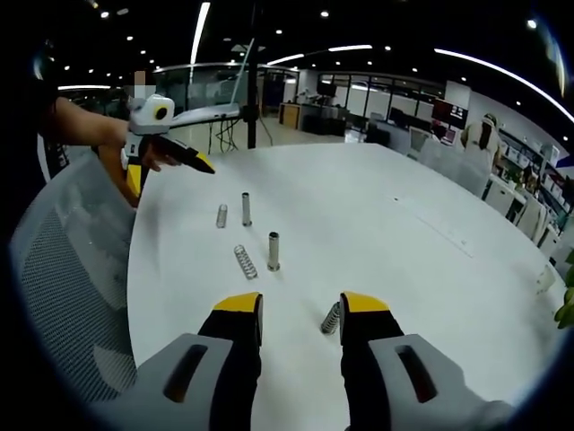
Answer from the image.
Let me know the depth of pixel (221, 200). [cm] 37.3 cm.
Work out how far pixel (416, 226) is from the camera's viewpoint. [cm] 35.7 cm.
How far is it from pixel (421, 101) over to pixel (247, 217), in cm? 565.9 cm.
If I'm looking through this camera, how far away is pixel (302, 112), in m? 4.481 m.
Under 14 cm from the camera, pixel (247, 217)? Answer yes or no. No.
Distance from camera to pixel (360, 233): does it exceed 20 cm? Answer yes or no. Yes.
